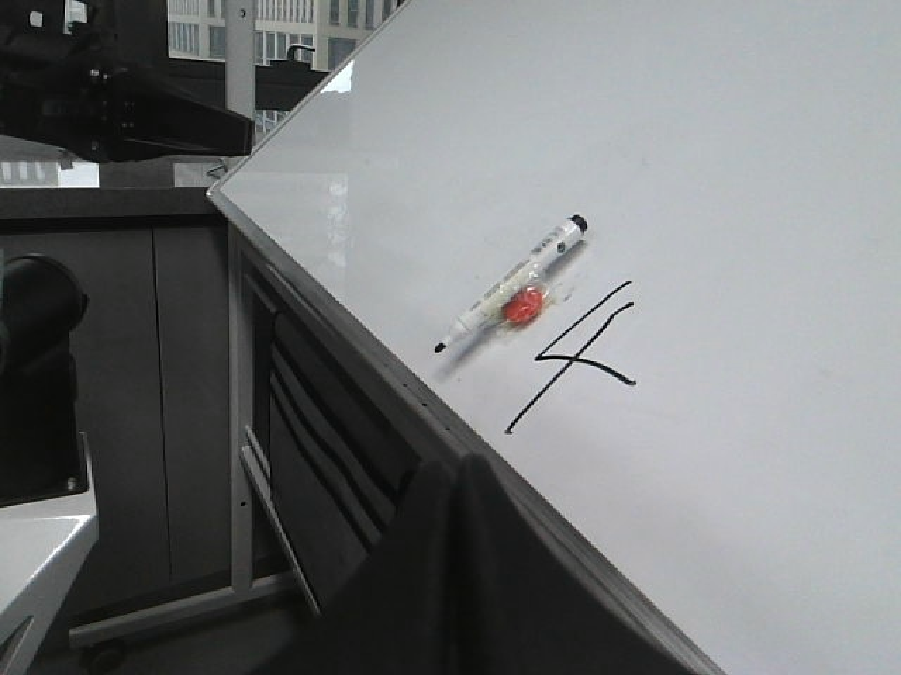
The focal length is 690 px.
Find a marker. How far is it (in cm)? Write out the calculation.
Pixel: (565, 235)
Edges: (443, 350), (583, 219)
Span in pixels = √((583 − 443)² + (350 − 219)²) = 192 px
Actual span ≈ 12.8 cm
Distance = focal length × actual span / span in pixels = 690 × 12.8 / 192 = 46.0 cm
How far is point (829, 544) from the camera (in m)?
0.273
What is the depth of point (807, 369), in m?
0.322
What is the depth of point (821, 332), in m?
0.330
